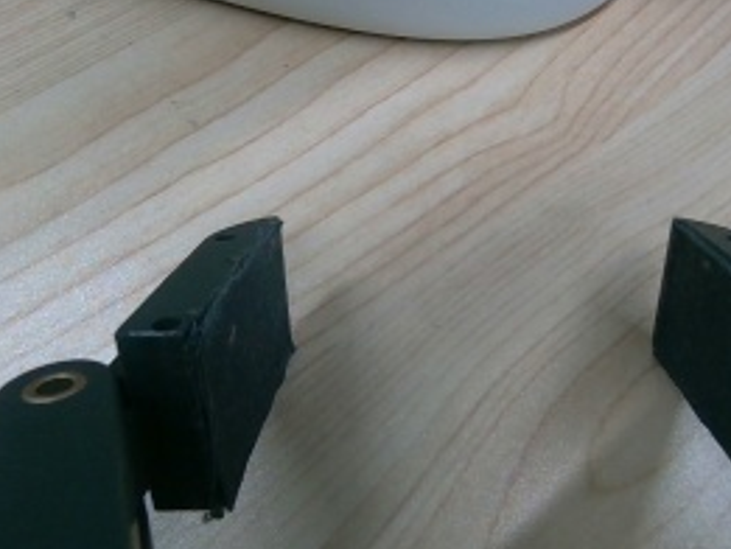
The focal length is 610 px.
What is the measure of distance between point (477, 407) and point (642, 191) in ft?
0.182

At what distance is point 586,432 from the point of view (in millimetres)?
96

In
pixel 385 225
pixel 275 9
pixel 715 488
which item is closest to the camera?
pixel 715 488

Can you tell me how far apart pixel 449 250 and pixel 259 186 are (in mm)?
40

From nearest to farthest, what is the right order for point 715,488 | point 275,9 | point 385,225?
point 715,488
point 385,225
point 275,9

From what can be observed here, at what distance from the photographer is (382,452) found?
3.88 inches

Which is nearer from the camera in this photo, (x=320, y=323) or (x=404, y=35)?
(x=320, y=323)

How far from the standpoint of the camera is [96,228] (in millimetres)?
122

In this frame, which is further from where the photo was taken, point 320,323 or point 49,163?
point 49,163

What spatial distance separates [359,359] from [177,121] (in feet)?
0.216

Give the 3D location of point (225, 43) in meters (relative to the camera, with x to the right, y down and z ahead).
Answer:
(-0.031, -0.052, 0.142)

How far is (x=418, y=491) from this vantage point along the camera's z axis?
0.095 meters

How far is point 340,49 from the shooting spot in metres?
0.138

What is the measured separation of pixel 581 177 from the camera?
0.118 metres

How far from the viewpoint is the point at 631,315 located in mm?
105

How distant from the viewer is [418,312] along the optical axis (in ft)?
0.357

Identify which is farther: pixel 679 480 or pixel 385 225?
pixel 385 225

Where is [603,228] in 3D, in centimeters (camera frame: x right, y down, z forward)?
(4.6, -0.9, 11.3)

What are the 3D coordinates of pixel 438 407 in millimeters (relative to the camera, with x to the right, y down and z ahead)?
(12, 22, 101)

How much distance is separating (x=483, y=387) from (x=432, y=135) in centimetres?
5.4

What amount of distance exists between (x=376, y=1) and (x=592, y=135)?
0.175 ft

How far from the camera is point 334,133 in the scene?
0.128 meters
